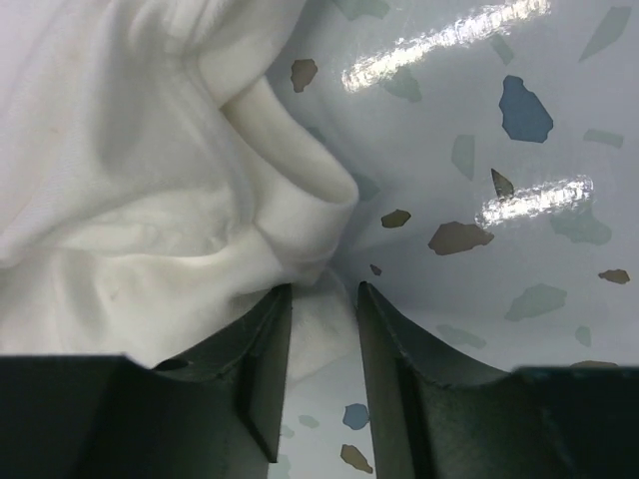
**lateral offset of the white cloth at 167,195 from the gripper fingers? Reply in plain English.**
Centering the tool tip on the white cloth at 167,195 calls for a sideways translation of 42 mm to the left.

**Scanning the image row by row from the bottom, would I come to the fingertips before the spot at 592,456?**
No.

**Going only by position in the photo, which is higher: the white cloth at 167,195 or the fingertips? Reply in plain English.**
The white cloth at 167,195 is higher in the photo.

